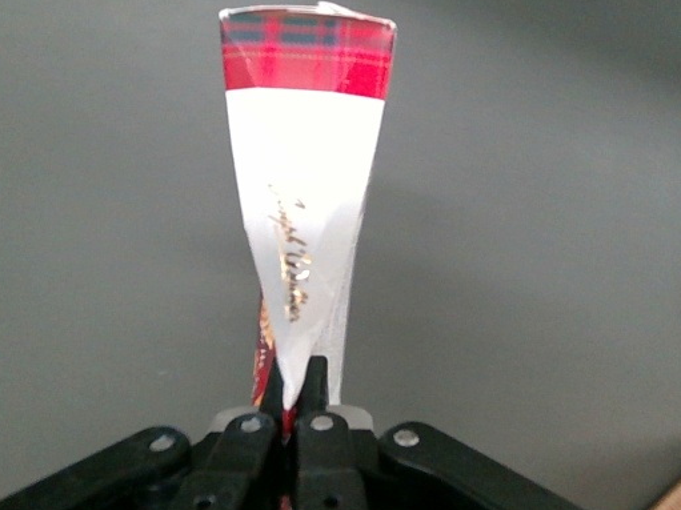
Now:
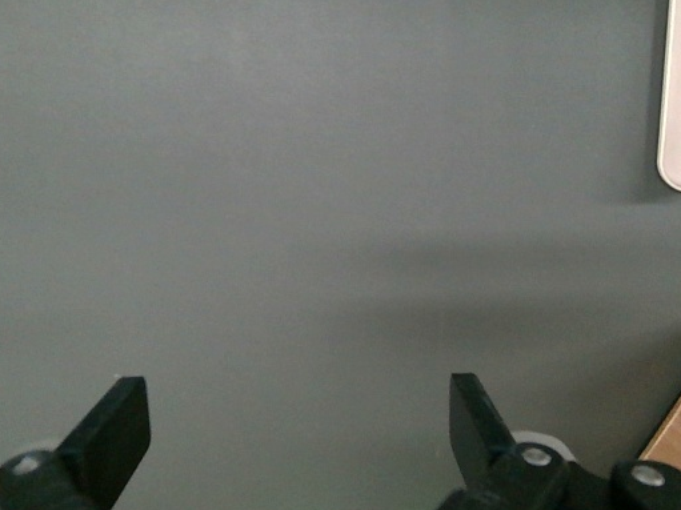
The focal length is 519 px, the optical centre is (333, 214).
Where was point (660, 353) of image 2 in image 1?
[655, 458]
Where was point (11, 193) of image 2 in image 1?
[111, 171]
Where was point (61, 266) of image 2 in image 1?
[140, 257]
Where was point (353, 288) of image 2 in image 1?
[419, 344]
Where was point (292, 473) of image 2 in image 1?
hidden
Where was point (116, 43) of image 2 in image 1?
hidden
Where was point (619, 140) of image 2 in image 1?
[677, 273]
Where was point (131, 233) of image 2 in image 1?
[223, 243]
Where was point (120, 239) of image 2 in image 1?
[211, 245]
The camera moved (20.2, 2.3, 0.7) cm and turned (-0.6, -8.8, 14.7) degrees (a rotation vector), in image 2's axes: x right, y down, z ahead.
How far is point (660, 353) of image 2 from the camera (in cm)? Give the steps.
Match in image 1: (655, 458)
Lens distortion: small
With the camera's turn undone = (655, 458) rotated by (0.6, 8.8, -14.7) degrees = (836, 371)
Shift in x = 836 − 660 = 176 px
Pixels from centre = 836 − 333 = 503 px
Depth = (focal length × move right − pixels from centre × move ahead) / shift = (519 × 20.2 − 503 × 0.7) / 176 = (10483.8 − 352.1) / 176 = 10131.7 / 176 = 57.6 cm
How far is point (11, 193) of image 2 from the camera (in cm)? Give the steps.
Match in image 1: (111, 171)
Lens distortion: small
With the camera's turn undone = (111, 171) rotated by (0.6, 8.8, -14.7) degrees = (195, 213)
Shift in x = 195 − 11 = 184 px
Pixels from centre = 195 − 333 = -138 px
Depth = (focal length × move right − pixels from centre × move ahead) / shift = (519 × 20.2 − (-138) × 0.7) / 184 = (10483.8 − (-96.6)) / 184 = 10580.4 / 184 = 57.5 cm
